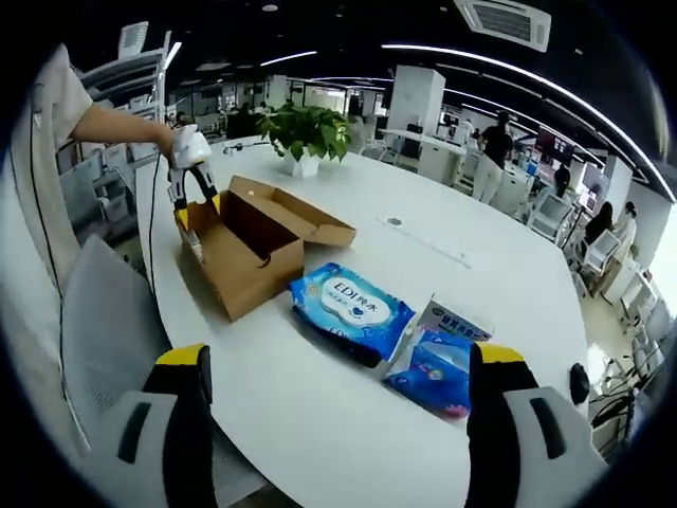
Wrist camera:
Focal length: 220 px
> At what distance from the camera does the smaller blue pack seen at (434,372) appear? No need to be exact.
The smaller blue pack seen at (434,372) sits about 22 cm away.
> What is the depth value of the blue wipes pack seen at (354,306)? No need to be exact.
It's about 31 cm away.
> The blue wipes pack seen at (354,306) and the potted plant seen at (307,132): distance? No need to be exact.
Estimated: 65 cm.
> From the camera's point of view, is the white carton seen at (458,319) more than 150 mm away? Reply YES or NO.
YES.
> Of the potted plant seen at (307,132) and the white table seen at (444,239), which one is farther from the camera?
The potted plant is the more distant one.
